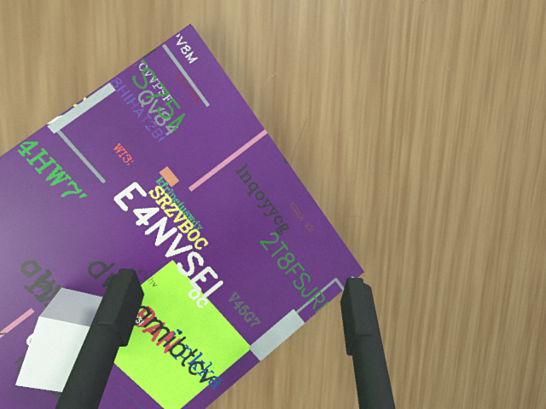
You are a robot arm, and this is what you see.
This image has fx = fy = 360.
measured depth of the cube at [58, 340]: 0.133m
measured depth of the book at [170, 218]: 0.164m
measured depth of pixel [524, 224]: 0.244m
